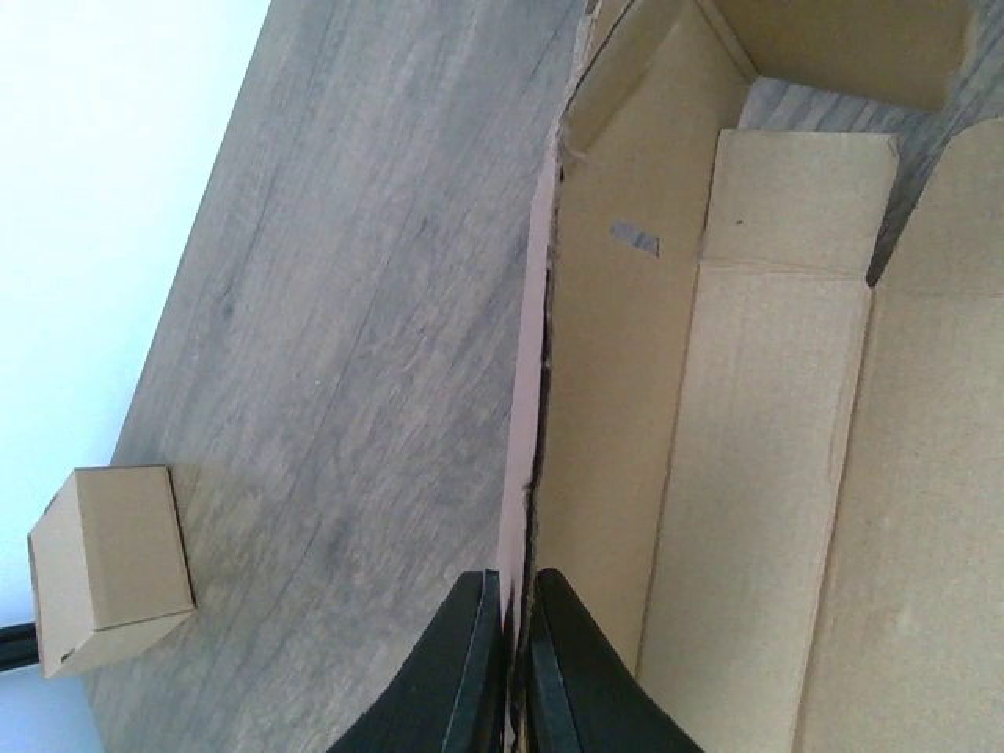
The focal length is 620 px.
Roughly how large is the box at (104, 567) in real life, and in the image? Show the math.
Actual size ~ 13.9 cm
Edges: (87, 469), (121, 658)
Apparent size = sqrt((121 - 87)**2 + (658 - 469)**2) = 192 px
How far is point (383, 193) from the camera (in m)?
0.329
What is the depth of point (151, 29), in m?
0.410
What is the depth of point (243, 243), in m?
0.416
